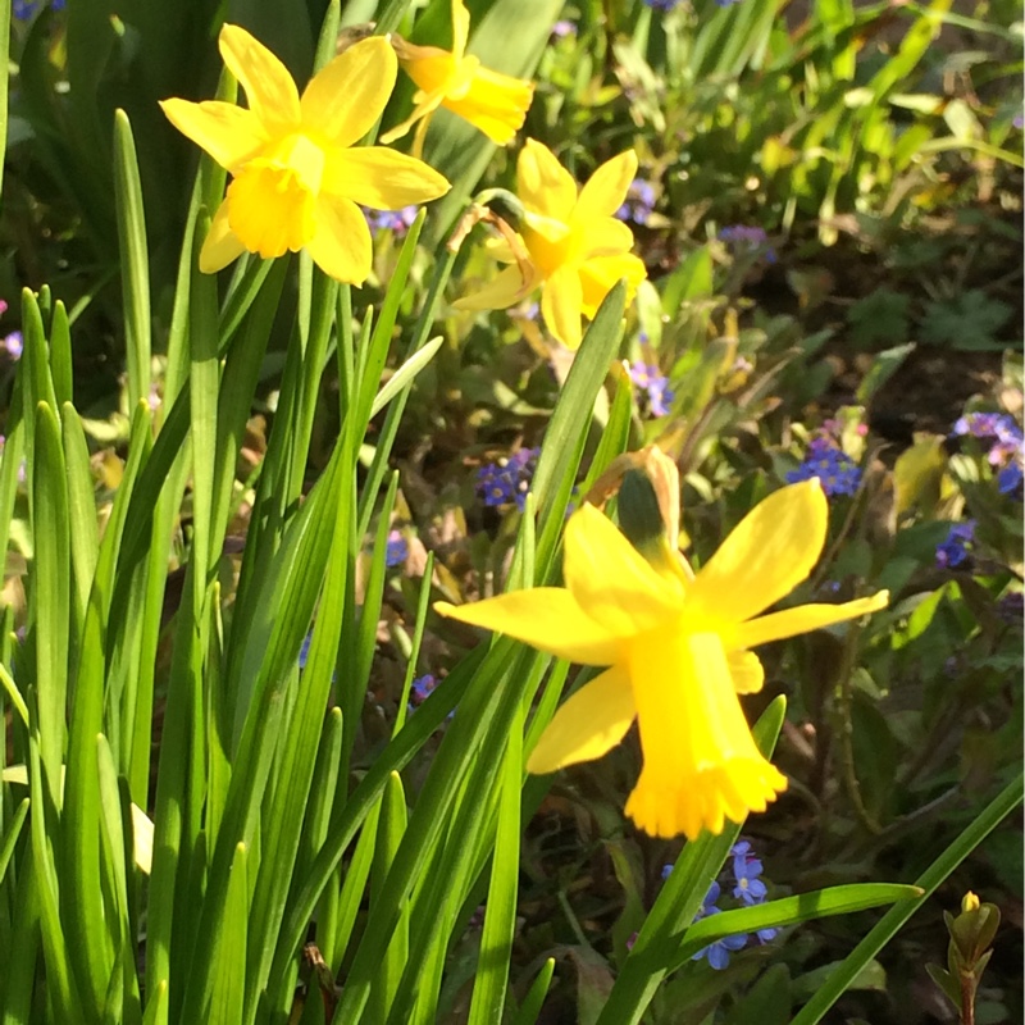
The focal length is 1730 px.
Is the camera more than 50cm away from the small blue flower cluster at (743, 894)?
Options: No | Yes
No
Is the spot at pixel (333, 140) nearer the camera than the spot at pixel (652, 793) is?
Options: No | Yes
No
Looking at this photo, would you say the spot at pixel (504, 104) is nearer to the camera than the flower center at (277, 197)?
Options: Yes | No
No
